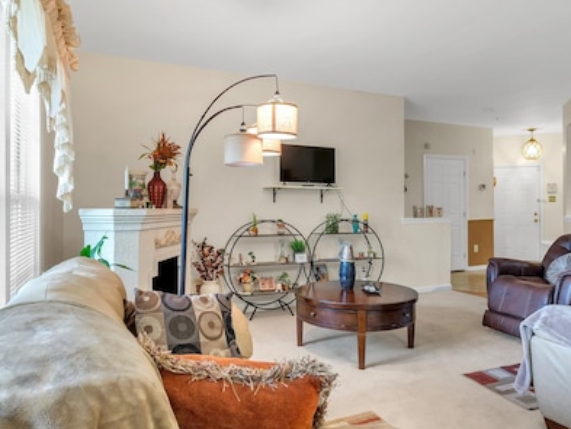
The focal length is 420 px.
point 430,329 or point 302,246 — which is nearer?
point 430,329

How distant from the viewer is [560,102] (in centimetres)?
587

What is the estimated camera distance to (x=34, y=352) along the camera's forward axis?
2.38 feet

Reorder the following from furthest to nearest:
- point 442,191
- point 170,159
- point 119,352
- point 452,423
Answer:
point 442,191
point 170,159
point 452,423
point 119,352

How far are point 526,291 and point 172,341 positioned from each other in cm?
322

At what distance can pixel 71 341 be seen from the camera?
0.79 meters

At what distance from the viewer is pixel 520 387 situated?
89.8 inches

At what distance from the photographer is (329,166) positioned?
17.1 feet

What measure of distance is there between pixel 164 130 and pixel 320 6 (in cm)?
214

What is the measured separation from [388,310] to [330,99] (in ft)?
10.0

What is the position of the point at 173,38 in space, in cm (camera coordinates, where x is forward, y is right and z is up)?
(384, -100, 158)

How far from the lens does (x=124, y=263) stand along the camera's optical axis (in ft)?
9.91

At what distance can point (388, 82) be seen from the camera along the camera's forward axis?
200 inches

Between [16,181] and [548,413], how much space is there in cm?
322

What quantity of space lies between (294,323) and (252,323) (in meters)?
0.44

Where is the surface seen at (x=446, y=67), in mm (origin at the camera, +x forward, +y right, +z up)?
(4520, 1754, 1589)

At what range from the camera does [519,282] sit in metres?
3.72

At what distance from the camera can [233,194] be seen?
15.9ft

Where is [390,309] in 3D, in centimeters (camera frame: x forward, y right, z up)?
(316, 79, -71)

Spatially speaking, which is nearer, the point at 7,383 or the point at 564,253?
the point at 7,383

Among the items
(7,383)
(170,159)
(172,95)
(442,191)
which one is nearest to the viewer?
(7,383)

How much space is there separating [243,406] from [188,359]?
181 millimetres

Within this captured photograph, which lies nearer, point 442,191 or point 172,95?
point 172,95
